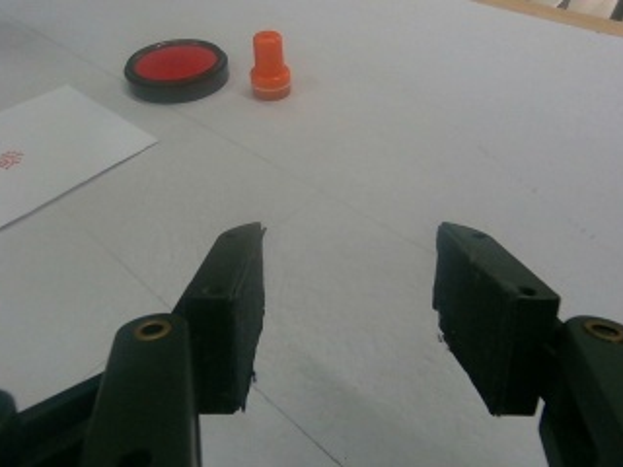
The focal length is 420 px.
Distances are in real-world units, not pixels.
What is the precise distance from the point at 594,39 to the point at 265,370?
0.370m

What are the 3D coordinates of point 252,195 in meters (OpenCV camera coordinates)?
(-0.030, -0.019, 0.213)

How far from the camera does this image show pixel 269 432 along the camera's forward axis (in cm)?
13.6

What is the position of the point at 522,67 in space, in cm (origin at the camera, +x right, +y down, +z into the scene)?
(15.4, -12.1, 30.5)

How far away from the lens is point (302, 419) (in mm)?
139

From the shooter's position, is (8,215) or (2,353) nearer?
(2,353)

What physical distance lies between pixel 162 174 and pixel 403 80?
0.174 metres

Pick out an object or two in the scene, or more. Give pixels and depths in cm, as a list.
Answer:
- stamp [267, 67]: 26.5 cm

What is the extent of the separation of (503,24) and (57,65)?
1.186 feet

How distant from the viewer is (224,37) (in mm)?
345

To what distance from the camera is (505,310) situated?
0.232 feet

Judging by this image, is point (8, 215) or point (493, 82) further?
point (493, 82)

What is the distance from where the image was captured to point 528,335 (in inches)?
2.77

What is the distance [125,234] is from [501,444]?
17.2 cm

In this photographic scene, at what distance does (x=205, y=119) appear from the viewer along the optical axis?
261 mm

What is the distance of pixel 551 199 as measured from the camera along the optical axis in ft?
0.687

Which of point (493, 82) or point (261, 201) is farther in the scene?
point (493, 82)

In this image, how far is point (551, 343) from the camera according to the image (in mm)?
70
